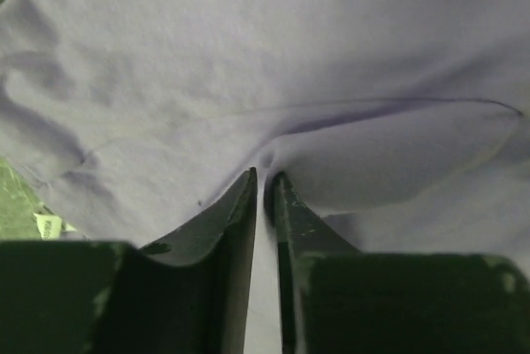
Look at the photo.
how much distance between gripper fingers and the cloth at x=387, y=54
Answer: 72 mm
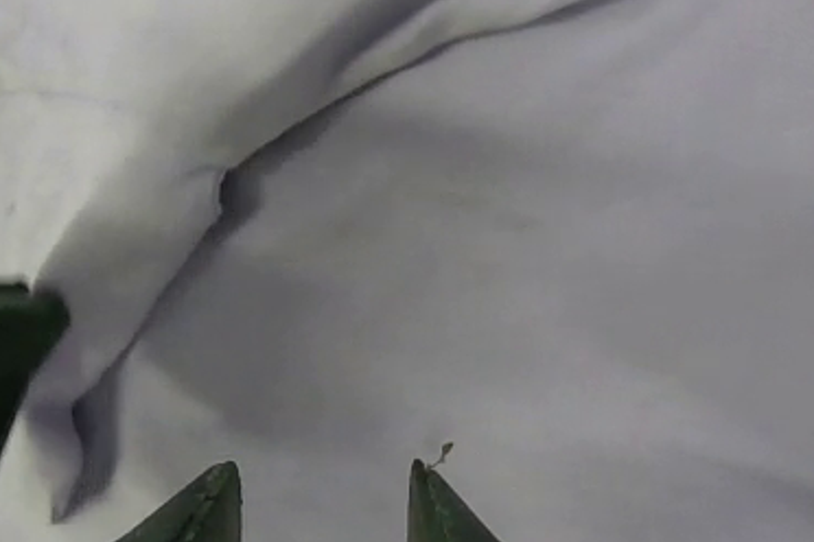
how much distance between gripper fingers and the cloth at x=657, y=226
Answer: 84 mm
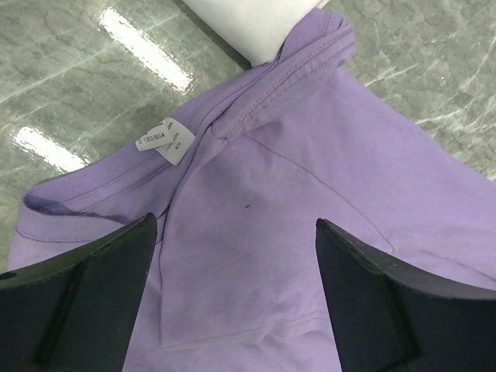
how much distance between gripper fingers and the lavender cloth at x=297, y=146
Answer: 106 mm
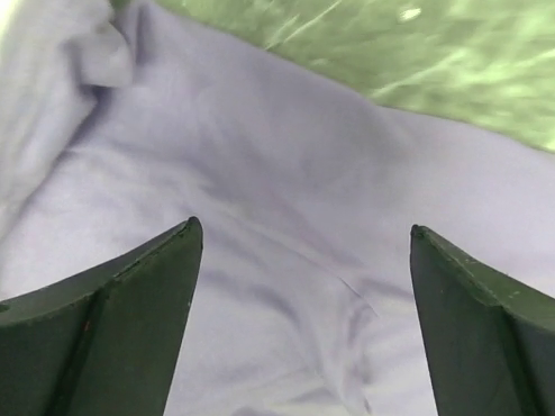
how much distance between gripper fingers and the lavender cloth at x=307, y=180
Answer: 81 mm
